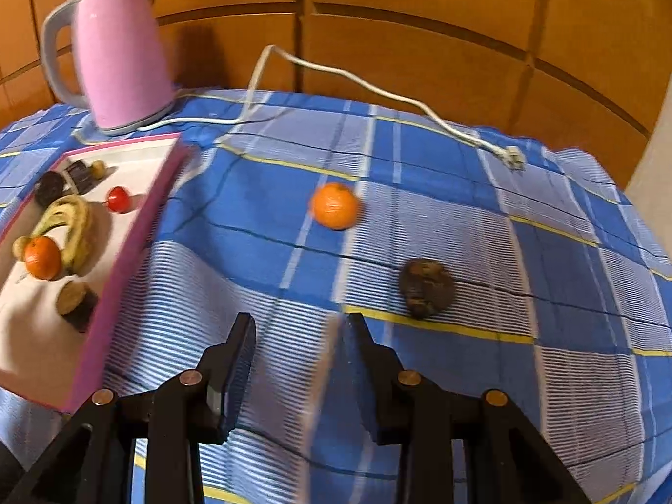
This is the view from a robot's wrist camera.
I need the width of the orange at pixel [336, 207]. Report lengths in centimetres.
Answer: About 4.3 centimetres across.
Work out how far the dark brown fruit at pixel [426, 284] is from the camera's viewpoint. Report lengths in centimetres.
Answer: Roughly 19.2 centimetres from the viewpoint.
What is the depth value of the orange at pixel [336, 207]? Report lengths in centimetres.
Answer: Estimated at 24.1 centimetres.
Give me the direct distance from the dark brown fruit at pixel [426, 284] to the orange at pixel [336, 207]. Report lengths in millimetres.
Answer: Straight line: 95 millimetres.
